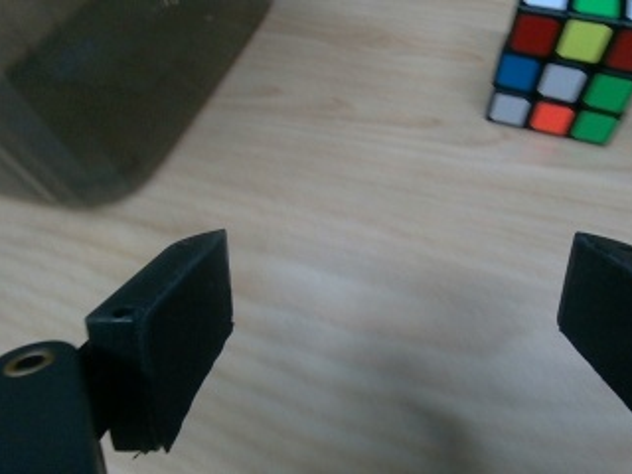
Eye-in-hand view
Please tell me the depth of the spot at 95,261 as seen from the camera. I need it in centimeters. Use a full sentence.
Seen from the camera, the spot at 95,261 lies at a depth of 17.6 centimeters.
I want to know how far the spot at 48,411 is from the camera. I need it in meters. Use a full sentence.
The z-distance from the camera to the spot at 48,411 is 0.053 meters.
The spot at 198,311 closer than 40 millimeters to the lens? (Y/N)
N
